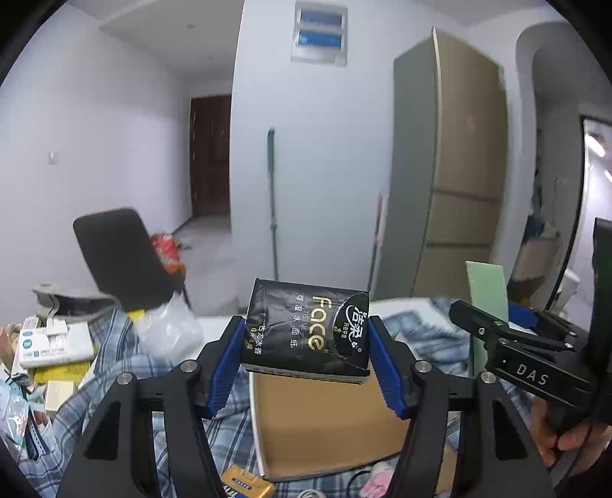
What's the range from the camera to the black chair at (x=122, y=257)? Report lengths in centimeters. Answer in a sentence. The black chair at (x=122, y=257) appears at a camera distance of 68.7 centimeters.
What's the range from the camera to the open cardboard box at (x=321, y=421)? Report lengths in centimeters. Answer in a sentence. The open cardboard box at (x=321, y=421) appears at a camera distance of 25.3 centimeters.
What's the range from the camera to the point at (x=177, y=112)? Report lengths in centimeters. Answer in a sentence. The point at (x=177, y=112) appears at a camera distance of 264.7 centimeters.
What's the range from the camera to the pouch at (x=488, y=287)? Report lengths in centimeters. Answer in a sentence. The pouch at (x=488, y=287) appears at a camera distance of 15.3 centimeters.
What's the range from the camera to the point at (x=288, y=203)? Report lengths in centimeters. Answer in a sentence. The point at (x=288, y=203) appears at a camera distance of 133.2 centimeters.
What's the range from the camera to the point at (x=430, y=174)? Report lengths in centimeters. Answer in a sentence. The point at (x=430, y=174) appears at a camera distance of 90.5 centimeters.
